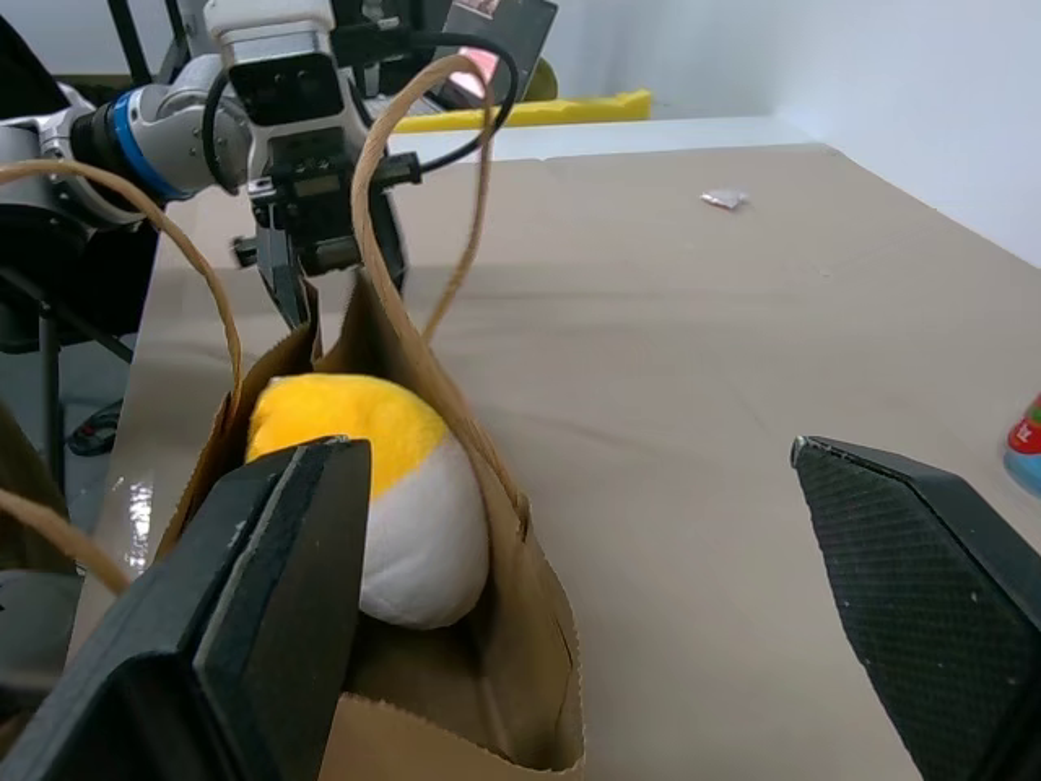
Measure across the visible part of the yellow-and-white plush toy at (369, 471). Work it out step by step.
True size ≈ 11.1 cm
Edges: (297, 376), (472, 607)
Size in the image = sqrt((472 - 297)^2 + (607 - 376)^2) = 290 px
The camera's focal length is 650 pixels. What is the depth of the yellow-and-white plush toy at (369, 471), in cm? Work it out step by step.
Distance = focal length * true size / size in the image = 650 * 11.1 / 290 = 24.9 cm
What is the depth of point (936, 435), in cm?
38.9
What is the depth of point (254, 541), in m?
0.065
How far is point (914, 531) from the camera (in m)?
0.072
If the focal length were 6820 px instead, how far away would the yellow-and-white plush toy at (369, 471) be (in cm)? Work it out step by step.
Distance = focal length * true size / size in the image = 6820 * 11.1 / 290 = 261.0 cm
